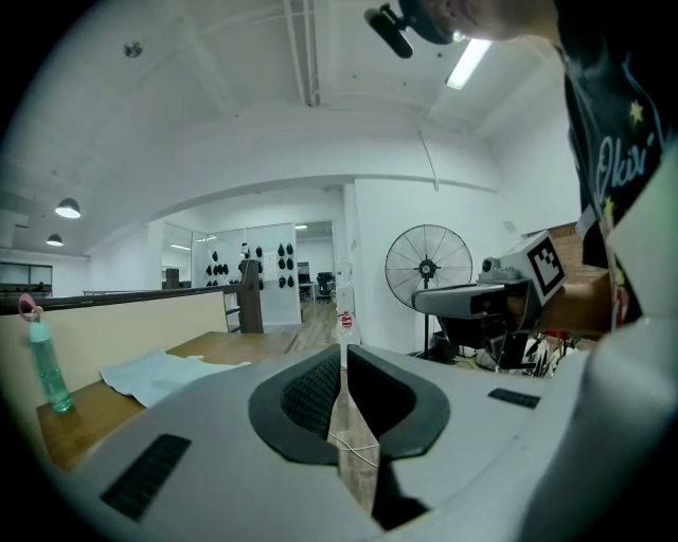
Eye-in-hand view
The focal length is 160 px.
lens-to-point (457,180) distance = 1.76 m
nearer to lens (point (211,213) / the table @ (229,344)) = the table @ (229,344)
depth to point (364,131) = 1.71 m
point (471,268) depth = 1.27 m
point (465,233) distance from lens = 1.76 m
